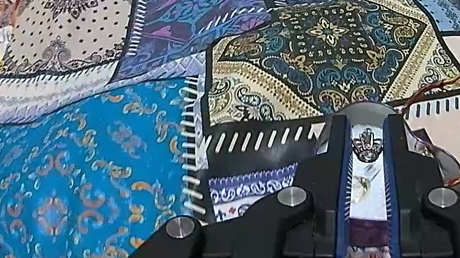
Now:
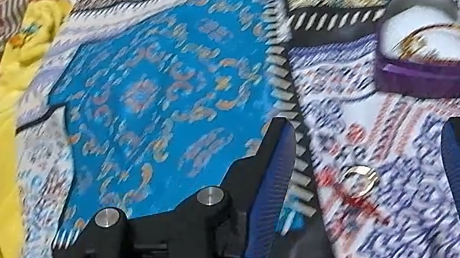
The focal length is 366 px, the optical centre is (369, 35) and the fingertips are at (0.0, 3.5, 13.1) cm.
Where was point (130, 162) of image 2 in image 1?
out of view
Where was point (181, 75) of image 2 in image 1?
[90, 201]
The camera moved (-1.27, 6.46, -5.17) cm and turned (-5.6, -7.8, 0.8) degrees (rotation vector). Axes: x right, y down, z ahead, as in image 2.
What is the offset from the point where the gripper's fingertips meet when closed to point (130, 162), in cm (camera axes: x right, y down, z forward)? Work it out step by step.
In image 1: out of view, so can't triangulate
Depth by eye ≈ 20.2 cm
Right of the camera ≈ -16.6 cm
Down from the camera ≈ 8.8 cm
Offset = (right, down, depth) − fingertips = (-16.6, 8.8, 20.2) − (0.0, 3.5, 13.1) = (-16.6, 5.3, 7.1) cm
Would the fingertips close on that exact spot? no
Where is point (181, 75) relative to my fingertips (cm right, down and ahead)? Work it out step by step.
In image 1: (90, 201)
Lens distortion: too large to triangulate
Depth by eye ≈ 26.1 cm
Right of the camera ≈ -14.9 cm
Down from the camera ≈ 3.2 cm
Offset = (right, down, depth) − fingertips = (-14.9, 3.2, 26.1) − (0.0, 3.5, 13.1) = (-14.9, -0.3, 13.0) cm
Would the fingertips close on that exact spot? no
